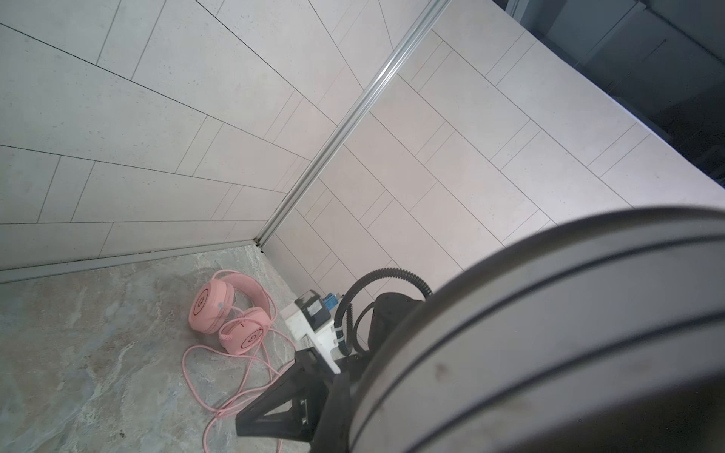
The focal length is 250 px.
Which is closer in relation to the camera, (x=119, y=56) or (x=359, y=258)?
(x=119, y=56)

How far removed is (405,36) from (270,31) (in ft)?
1.396

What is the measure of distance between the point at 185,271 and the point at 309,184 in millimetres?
429

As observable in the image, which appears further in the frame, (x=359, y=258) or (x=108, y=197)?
(x=359, y=258)

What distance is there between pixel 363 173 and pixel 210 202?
432 millimetres

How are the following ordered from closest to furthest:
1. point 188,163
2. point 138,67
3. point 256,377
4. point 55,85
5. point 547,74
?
point 55,85, point 138,67, point 188,163, point 256,377, point 547,74

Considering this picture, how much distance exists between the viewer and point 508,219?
66.6 cm

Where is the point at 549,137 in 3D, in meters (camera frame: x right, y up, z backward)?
(0.489, 0.237, -0.621)

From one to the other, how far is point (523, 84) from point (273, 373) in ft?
2.908

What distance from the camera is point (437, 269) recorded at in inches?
29.16

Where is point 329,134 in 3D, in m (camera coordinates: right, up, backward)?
(-0.066, 0.304, -0.773)

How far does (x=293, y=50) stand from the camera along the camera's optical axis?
0.483 m

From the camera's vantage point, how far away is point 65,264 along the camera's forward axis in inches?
17.52

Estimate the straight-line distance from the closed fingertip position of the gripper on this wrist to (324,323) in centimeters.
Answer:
19.5

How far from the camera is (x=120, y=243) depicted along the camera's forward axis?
0.520 metres

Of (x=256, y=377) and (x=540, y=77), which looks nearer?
(x=256, y=377)

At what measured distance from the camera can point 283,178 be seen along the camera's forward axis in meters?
0.775

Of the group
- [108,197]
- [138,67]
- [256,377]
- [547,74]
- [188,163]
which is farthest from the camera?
[547,74]

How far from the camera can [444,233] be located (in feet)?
2.378

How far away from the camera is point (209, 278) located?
2.098ft

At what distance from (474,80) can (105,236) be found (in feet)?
2.957

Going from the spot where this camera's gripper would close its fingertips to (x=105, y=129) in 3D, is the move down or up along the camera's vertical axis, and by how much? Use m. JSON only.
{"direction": "up", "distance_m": 0.202}

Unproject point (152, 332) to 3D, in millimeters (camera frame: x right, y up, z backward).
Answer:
(-362, -156, -463)

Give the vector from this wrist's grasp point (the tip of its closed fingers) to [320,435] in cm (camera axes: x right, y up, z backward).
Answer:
(-0.8, 0.1, 2.4)

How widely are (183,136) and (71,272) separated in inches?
11.60

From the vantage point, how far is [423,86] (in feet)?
2.316

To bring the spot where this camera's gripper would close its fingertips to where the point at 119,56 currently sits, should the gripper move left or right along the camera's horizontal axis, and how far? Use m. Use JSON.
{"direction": "left", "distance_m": 0.289}
